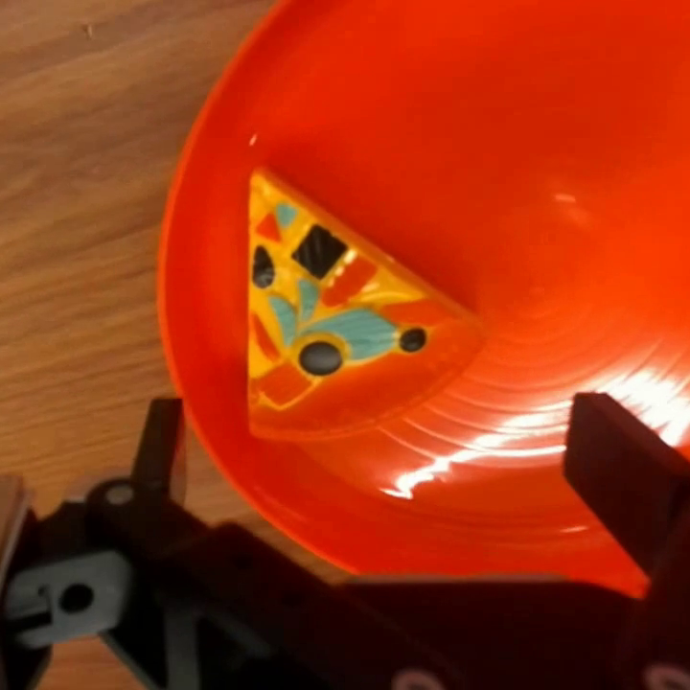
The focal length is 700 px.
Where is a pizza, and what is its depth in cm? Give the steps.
Location: (325, 316)
Endpoints: (247, 304), (458, 304)
Span in pixels = 458 - 247 = 211 px
Actual span ~ 5.6 cm
Distance = focal length * actual span / span in pixels = 700 * 5.6 / 211 = 18.6 cm
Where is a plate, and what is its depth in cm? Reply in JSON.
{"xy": [598, 193], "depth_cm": 17.7}
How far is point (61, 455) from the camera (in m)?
0.232
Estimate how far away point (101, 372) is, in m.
0.216
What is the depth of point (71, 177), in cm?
18.8
